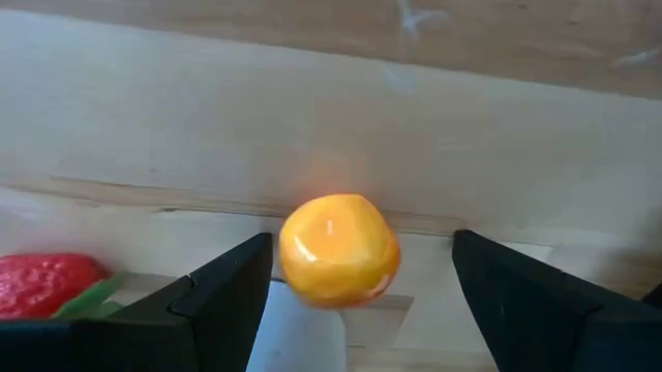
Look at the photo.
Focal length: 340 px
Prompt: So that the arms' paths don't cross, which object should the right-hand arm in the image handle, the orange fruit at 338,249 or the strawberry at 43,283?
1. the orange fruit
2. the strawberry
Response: 1.

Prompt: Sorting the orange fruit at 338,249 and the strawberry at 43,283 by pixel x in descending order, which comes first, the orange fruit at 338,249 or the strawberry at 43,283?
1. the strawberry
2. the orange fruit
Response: 2.

